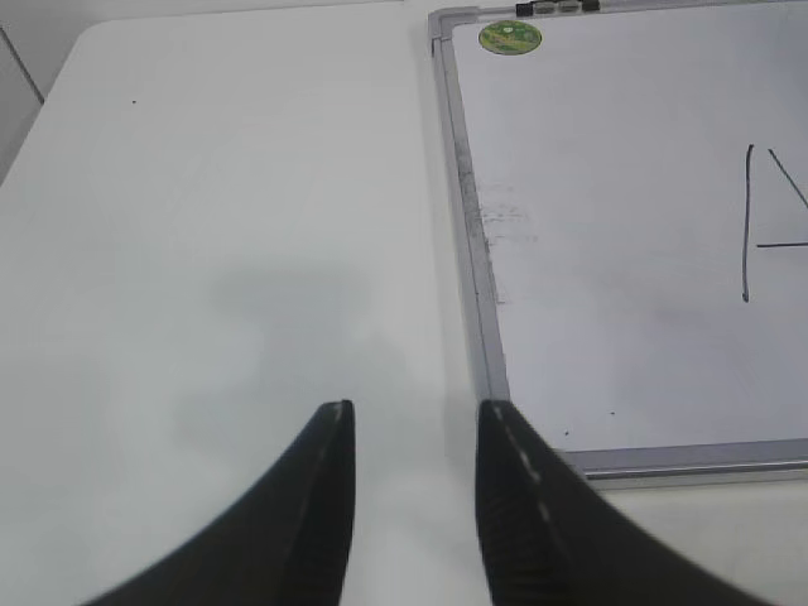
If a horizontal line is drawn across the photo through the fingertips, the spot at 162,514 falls below it.
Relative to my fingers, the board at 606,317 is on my right.
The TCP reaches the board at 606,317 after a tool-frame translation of 11.7 cm right, 8.0 cm down and 23.9 cm forward.
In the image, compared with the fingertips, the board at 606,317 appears higher.
